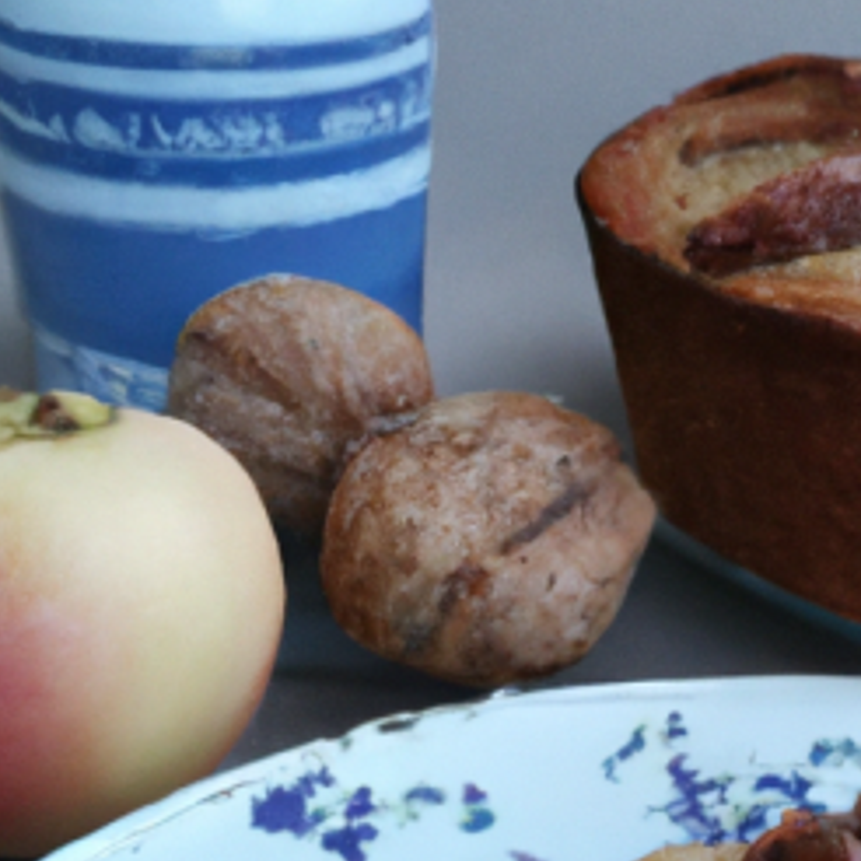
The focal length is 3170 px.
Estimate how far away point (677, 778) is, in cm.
35.1
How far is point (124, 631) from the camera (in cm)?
35.0
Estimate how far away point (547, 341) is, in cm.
51.3
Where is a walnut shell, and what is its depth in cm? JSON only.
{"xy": [484, 537], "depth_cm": 38.3}
